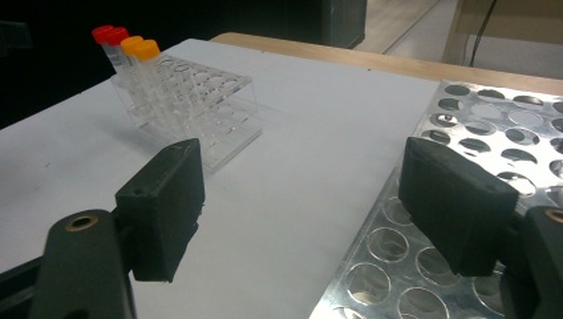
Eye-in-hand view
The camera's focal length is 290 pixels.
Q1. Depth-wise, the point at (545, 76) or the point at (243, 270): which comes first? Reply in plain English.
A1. Measured from the camera, the closer of the point at (545, 76) and the point at (243, 270) is the point at (243, 270).

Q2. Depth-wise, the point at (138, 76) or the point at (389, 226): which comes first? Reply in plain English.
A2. Measured from the camera, the closer of the point at (138, 76) and the point at (389, 226) is the point at (389, 226).

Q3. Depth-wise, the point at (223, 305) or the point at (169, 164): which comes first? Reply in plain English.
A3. Measured from the camera, the closer of the point at (223, 305) and the point at (169, 164) is the point at (169, 164).

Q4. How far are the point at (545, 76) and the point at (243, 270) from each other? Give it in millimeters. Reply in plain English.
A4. Measured point to point, the point at (545, 76) and the point at (243, 270) are 2078 mm apart.

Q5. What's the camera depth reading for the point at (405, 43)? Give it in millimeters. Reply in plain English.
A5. The estimated depth of the point at (405, 43) from the camera is 2124 mm.

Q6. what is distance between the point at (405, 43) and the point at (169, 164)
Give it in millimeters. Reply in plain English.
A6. The point at (405, 43) and the point at (169, 164) sit about 2411 mm from each other.

